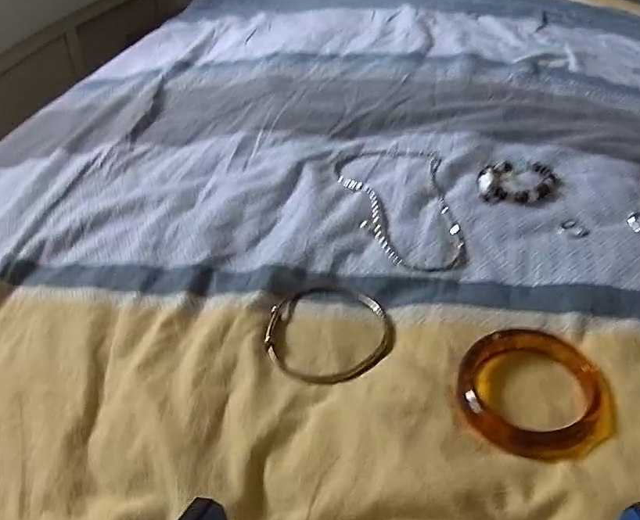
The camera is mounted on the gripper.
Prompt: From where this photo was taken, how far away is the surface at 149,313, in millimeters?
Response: About 298 mm.

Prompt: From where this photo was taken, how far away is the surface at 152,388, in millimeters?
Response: About 254 mm.

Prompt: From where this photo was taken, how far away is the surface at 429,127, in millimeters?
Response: About 434 mm.

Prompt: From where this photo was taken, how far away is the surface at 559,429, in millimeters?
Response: About 188 mm.

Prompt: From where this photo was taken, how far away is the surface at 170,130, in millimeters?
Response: About 503 mm.

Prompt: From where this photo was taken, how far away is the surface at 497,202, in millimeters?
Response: About 336 mm.

